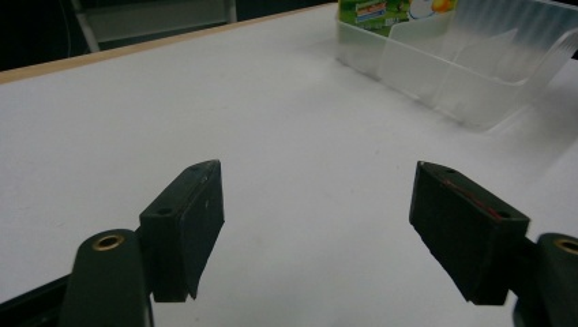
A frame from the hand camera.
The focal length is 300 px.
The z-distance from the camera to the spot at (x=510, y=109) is 273 millimeters.
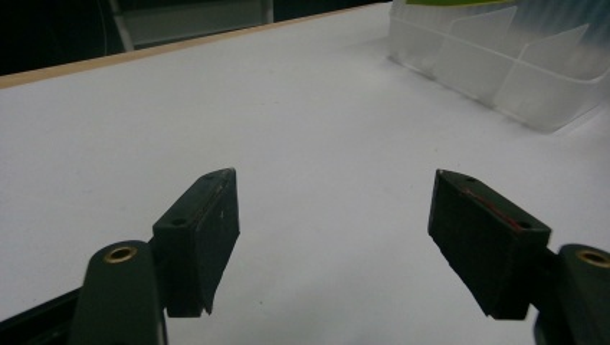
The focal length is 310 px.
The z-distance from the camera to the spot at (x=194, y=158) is 242 millimeters.
